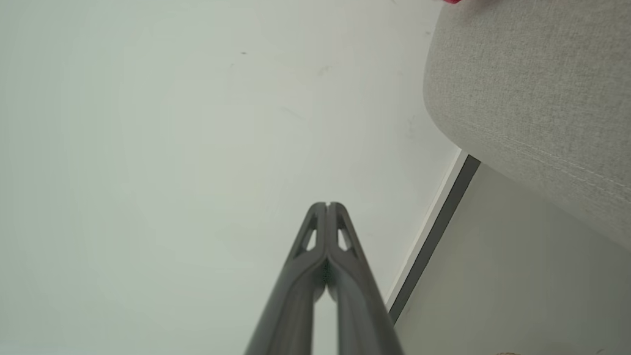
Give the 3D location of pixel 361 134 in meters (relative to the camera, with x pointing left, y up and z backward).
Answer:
(-0.104, 0.098, -0.674)

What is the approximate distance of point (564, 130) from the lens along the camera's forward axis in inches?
7.23

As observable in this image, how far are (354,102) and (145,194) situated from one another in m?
0.513

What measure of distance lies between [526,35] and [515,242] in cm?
49.4

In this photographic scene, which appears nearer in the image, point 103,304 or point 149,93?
point 149,93

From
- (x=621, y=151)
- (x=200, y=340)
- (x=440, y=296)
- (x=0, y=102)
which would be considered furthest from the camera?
(x=200, y=340)

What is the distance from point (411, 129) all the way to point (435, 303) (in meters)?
0.465

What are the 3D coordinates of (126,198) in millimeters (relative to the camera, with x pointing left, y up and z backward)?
(429, -47, -688)

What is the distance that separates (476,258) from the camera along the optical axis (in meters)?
0.659

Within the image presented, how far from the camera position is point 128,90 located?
1.988 feet

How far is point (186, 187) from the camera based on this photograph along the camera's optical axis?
69.2cm

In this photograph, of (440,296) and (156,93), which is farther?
(440,296)

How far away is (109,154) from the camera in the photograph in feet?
2.128

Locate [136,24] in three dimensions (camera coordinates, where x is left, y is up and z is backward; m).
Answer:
(0.329, 0.283, -0.565)

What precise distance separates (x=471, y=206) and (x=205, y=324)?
0.800 meters

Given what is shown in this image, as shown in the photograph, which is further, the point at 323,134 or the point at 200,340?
the point at 200,340

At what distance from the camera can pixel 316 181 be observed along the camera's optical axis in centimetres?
70.7

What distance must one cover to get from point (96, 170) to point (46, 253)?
0.898 feet

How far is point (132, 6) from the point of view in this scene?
0.554 m

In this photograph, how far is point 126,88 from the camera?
0.605m

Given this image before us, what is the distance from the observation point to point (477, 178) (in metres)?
0.716

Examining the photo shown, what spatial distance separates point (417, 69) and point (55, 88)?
723 mm

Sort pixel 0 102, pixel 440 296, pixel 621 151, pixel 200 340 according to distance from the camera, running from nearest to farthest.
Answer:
pixel 621 151 < pixel 0 102 < pixel 440 296 < pixel 200 340
